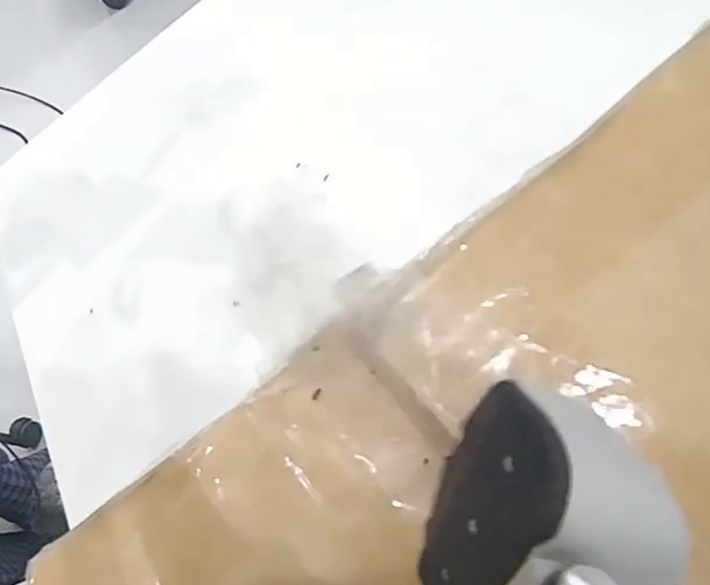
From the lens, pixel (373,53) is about 15.3 inches away.
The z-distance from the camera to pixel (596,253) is 5.3 inches.
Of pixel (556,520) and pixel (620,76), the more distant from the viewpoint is pixel (620,76).
